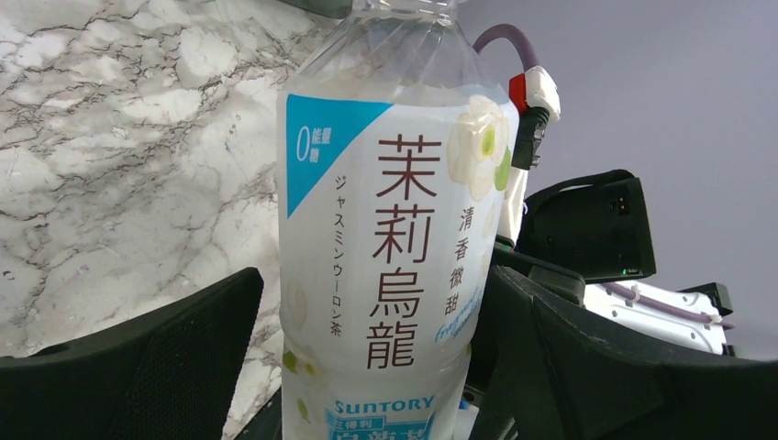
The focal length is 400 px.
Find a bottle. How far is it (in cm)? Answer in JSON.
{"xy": [398, 123], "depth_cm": 8.2}
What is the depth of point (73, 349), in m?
0.074
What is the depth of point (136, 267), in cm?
28.9
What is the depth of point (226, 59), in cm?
38.3
